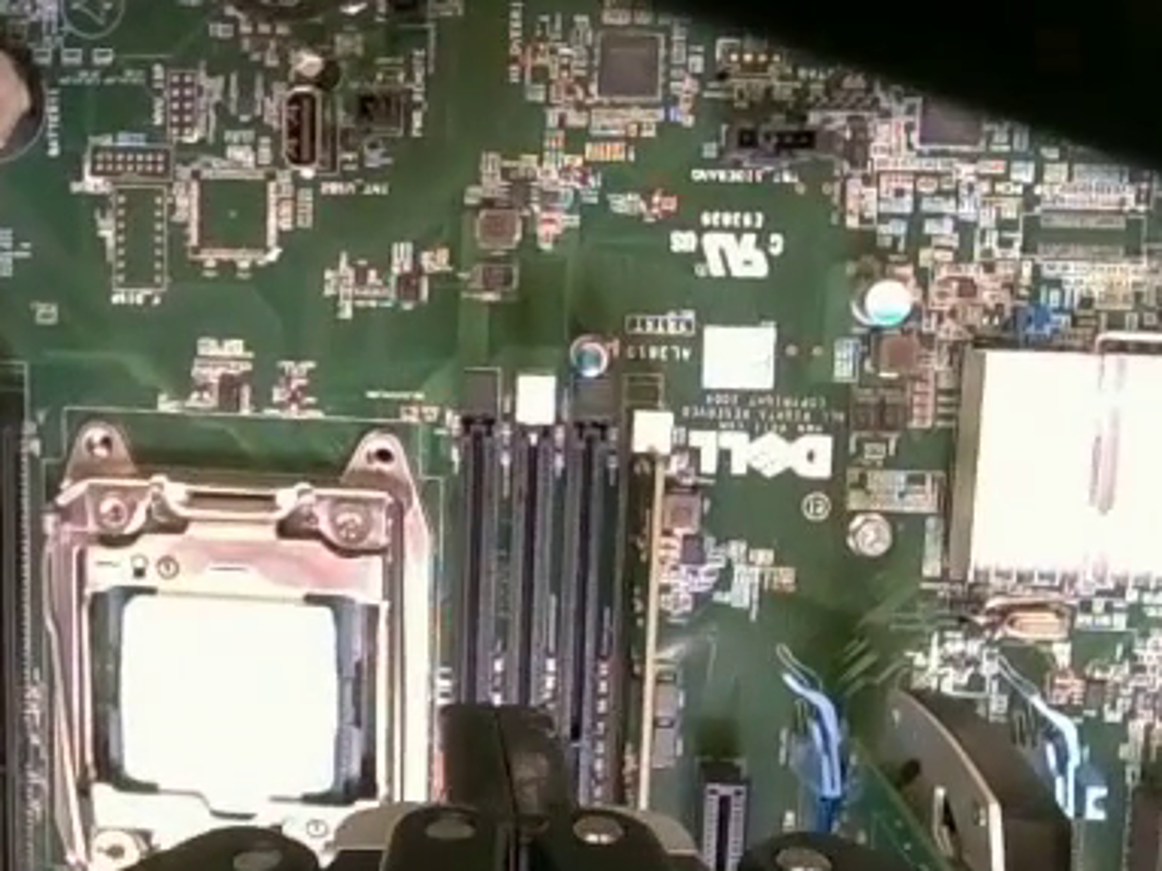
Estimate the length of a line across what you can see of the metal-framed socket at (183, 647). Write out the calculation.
True size ≈ 7.7 cm
Opposite edges: (43, 647), (432, 647)
Size in the image = 432 − 43 = 389 px
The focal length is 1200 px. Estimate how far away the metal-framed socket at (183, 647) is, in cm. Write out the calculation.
Distance from the camera = focal length × true size ÷ size in the image = 1200 × 7.7 ÷ 389 = 23.8 cm
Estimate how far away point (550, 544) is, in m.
0.227
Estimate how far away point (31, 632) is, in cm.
24.1
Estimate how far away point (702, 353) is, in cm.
22.4
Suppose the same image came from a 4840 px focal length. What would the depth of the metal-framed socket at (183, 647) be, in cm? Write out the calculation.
Distance from the camera = focal length × true size ÷ size in the image = 4840 × 7.7 ÷ 389 = 95.8 cm
